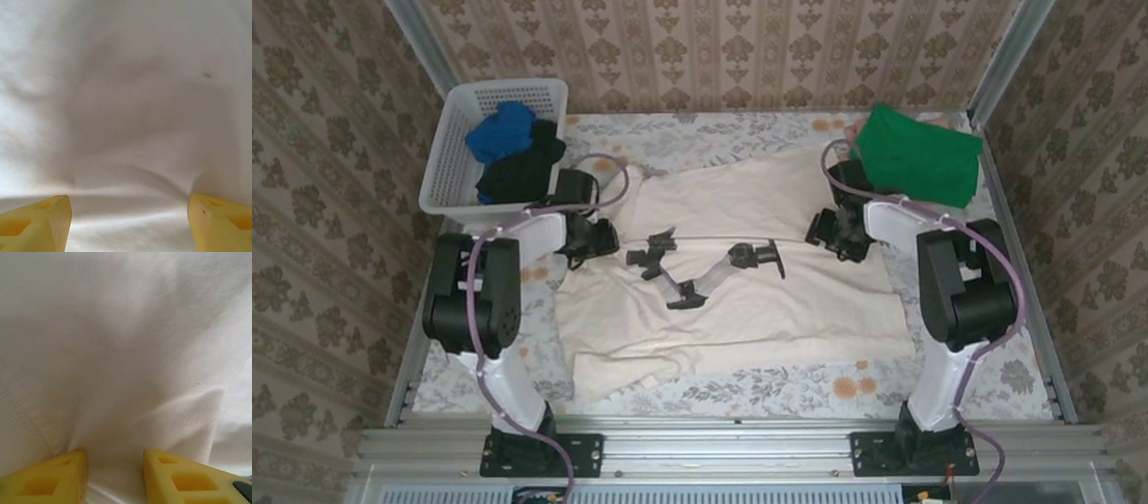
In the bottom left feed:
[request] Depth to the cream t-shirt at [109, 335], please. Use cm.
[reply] approximately 9.5 centimetres
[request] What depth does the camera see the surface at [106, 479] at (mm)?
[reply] approximately 98 millimetres
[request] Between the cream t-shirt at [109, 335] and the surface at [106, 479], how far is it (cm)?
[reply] approximately 6.2 centimetres
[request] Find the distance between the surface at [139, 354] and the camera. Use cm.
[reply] approximately 9.9 centimetres
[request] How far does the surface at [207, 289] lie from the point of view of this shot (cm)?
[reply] approximately 10.4 centimetres
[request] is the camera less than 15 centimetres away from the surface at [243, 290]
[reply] yes
